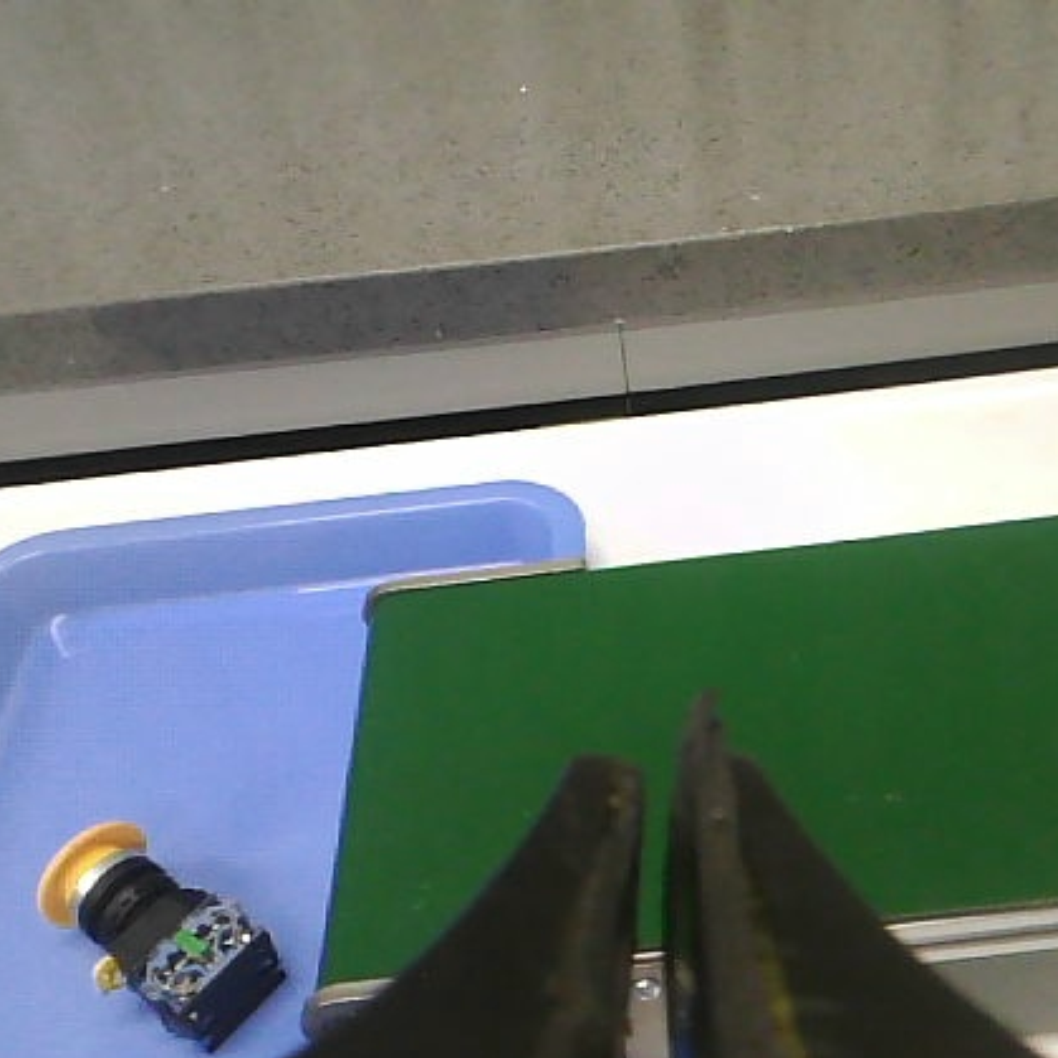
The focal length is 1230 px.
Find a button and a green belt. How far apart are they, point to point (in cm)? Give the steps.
Button: at (155, 935), depth ≈ 38.5 cm
Green belt: at (991, 708), depth ≈ 37.9 cm
Gap across the image ≈ 26.7 cm
Depth gap = 38.5 − 37.9 = 0.6 cm
Distance = √(gap across the image² + depth gap²) = √(26.7² + 0.6²) = 26.7 cm
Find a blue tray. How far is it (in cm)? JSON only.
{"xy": [6, 685], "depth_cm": 50.9}
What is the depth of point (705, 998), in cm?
8.5
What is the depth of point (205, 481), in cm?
60.9
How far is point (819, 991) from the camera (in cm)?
7.4
